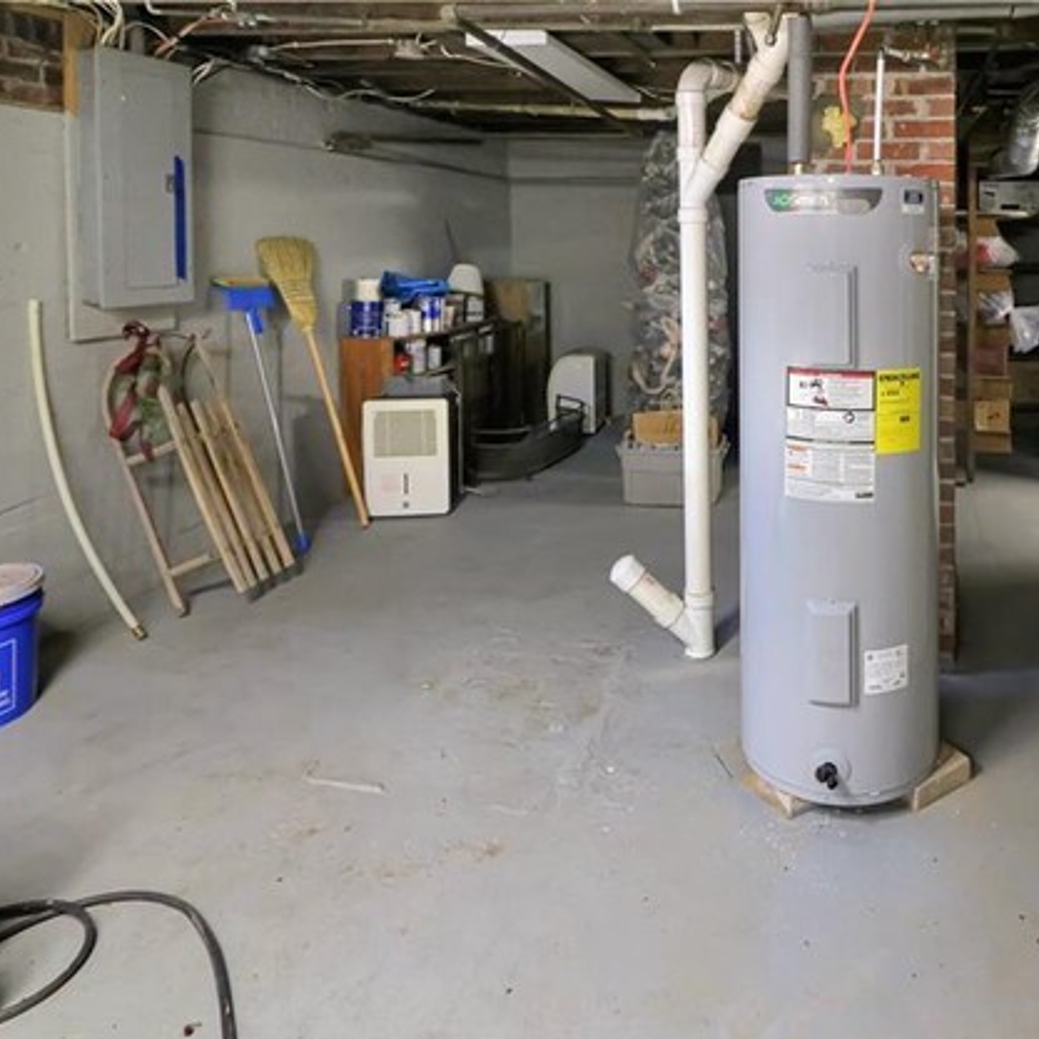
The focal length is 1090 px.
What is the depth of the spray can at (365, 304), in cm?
602.0
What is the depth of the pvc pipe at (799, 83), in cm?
258.2
